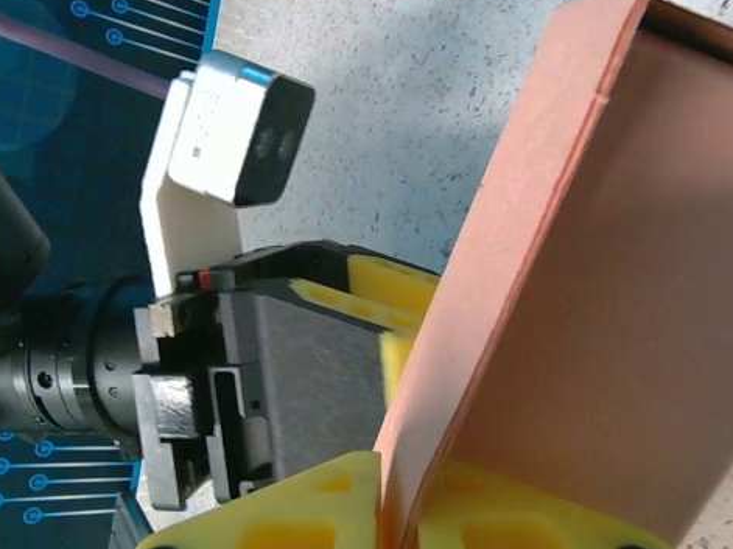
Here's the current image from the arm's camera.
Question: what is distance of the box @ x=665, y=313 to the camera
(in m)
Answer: I'd say 0.088 m.

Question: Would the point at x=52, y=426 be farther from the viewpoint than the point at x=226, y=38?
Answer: nope

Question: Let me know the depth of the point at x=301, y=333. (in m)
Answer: Maybe 0.162 m.

